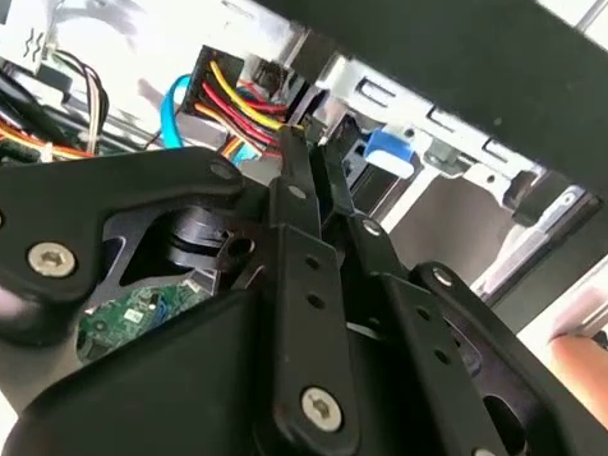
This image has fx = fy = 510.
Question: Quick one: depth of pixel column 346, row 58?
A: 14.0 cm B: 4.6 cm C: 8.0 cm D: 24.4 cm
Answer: A

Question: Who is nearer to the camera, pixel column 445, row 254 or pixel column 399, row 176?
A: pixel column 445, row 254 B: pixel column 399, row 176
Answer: B

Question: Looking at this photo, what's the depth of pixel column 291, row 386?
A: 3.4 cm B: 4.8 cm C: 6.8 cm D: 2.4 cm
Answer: C

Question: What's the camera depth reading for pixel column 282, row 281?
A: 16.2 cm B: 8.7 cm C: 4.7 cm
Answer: B

